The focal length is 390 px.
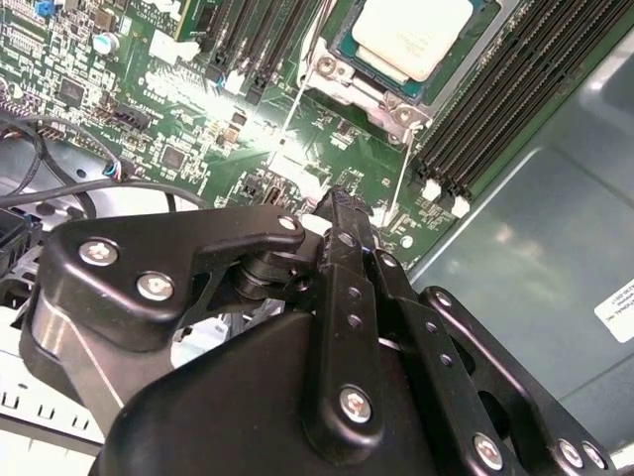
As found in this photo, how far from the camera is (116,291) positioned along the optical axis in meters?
0.06

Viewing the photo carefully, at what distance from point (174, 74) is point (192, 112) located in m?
0.02

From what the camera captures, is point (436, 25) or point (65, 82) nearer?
point (436, 25)

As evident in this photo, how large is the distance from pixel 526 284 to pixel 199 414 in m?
0.16

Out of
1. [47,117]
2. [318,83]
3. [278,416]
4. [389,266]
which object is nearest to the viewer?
[278,416]

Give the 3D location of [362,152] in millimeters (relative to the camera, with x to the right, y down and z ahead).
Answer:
(26, -46, 216)

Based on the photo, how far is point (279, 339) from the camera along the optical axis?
2.98 inches

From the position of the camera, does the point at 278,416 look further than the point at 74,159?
No

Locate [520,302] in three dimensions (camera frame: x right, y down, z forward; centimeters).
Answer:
(9.0, 2.9, 17.1)

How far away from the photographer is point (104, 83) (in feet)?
0.65

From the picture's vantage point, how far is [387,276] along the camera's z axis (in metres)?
0.12

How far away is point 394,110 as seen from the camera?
19.7 cm

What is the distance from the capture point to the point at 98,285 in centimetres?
6.4

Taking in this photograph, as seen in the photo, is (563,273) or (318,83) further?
(318,83)

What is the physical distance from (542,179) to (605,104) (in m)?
0.04

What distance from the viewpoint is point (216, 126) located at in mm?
209

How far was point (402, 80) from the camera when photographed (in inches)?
7.43

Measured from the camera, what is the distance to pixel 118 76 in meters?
0.20

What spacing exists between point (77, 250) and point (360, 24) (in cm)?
15.7

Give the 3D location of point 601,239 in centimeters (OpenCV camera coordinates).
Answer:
(11.1, 0.1, 15.0)

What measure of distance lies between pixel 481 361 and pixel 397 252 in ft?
0.50

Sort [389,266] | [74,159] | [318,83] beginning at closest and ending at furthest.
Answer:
[389,266]
[318,83]
[74,159]

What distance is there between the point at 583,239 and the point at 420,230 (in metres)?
0.10
